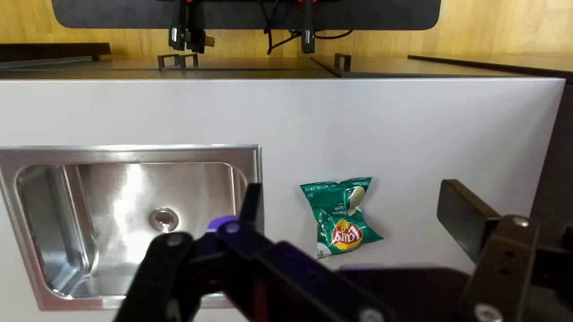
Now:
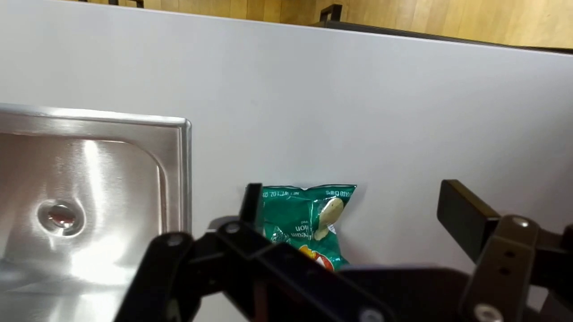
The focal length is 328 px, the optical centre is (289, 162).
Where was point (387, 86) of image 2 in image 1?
[386, 110]
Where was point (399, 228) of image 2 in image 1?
[405, 205]
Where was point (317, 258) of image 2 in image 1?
[350, 227]
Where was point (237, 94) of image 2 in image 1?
[289, 125]
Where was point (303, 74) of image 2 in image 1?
[330, 108]
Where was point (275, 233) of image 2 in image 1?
[321, 214]
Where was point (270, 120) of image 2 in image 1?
[311, 140]
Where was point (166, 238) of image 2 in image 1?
on the gripper
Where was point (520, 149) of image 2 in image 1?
[483, 142]
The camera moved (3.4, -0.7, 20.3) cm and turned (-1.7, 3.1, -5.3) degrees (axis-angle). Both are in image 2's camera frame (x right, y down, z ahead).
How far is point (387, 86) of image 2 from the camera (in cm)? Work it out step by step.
In image 1: (386, 110)
Lens distortion: small
Without the rotation = (386, 110) rotated by (1.7, -3.1, 5.3) degrees = (372, 109)
Parallax in y = 109 - 86 = 23 px
Pixels from centre = 109 - 162 = -53 px
Depth = (focal length · move down - pixels from centre · move ahead) / parallax = (328 · (-0.7) - (-53) · 20.3) / 23 = (-229.6 - (-1075.9)) / 23 = 846.3 / 23 = 36.8 cm
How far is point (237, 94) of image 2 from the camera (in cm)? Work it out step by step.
In image 1: (289, 125)
Lens distortion: small
Without the rotation = (289, 125) rotated by (1.7, -3.1, 5.3) degrees = (275, 114)
Parallax in x = 275 - 237 = 38 px
Pixels from centre = 275 - 289 = -14 px
Depth = (focal length · move right - pixels from centre · move ahead) / parallax = (328 · 3.4 - (-14) · 20.3) / 38 = (1115.2 - (-284.2)) / 38 = 1399.4 / 38 = 36.8 cm
